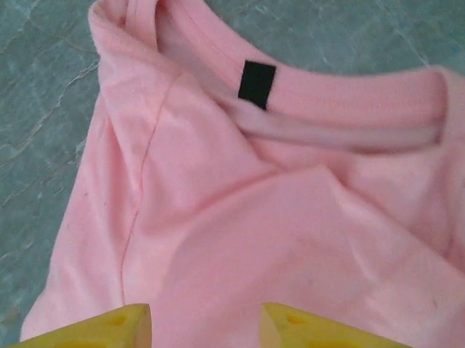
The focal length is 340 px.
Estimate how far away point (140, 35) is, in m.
0.19
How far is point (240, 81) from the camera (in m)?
0.17
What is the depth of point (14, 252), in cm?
26.6
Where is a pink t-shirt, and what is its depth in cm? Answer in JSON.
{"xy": [324, 203], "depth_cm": 16.2}
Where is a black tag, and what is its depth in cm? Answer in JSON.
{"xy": [258, 75], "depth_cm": 16.9}
